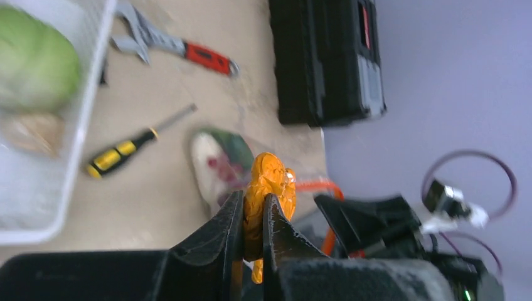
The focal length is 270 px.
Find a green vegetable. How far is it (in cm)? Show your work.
Location: (39, 59)
Edge pixels: (40, 21), (40, 111)
Apparent size = 111 − 21 = 90 px
Real size ≈ 8.5 cm
Distance from the camera = focal length × real size / apparent size = 270 × 8.5 / 90 = 25.5 cm
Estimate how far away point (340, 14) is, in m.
0.552
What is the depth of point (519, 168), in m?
0.607
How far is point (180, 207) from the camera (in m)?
0.448
